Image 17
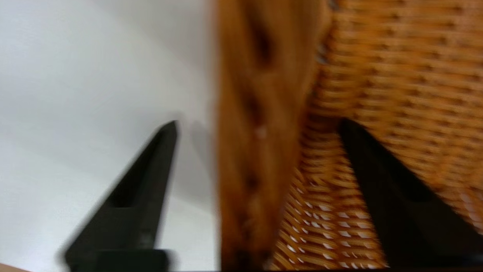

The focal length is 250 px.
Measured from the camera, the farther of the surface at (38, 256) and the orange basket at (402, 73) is the surface at (38, 256).
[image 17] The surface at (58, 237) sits 19.2 centimetres from the camera.
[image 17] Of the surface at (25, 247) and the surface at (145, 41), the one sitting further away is the surface at (25, 247).
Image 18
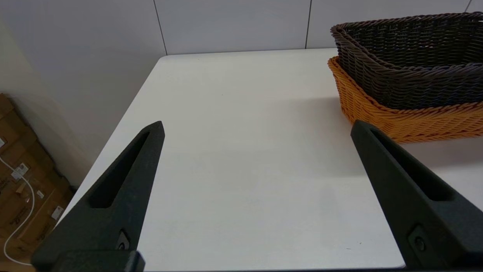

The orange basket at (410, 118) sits 32.1 centimetres from the camera.
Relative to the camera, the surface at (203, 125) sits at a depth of 45.8 centimetres.
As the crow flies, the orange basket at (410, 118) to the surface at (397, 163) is 28.6 centimetres.
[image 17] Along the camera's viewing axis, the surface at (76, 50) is 12.2 centimetres out.
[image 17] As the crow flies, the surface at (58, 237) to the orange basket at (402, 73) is 25.3 centimetres.
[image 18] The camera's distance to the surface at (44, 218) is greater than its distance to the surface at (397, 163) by 94.0 centimetres.
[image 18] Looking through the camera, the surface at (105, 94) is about 80.6 centimetres away.
